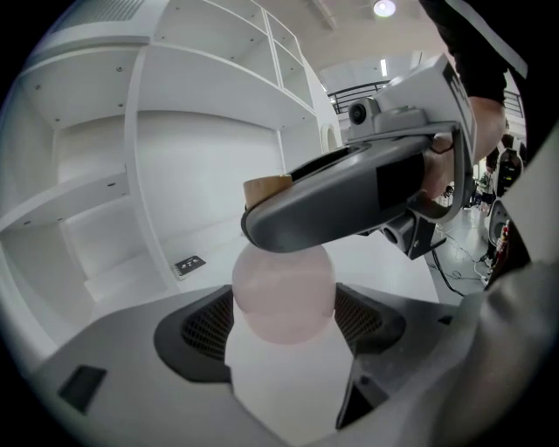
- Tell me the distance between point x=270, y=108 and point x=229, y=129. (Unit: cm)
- 19.8 cm
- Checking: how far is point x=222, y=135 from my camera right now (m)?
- 0.464 m
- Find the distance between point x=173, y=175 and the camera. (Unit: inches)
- 13.7 in
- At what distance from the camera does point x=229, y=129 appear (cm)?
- 48.3 cm
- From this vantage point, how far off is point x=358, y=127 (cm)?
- 8.6 cm
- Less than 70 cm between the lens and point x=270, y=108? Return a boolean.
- true
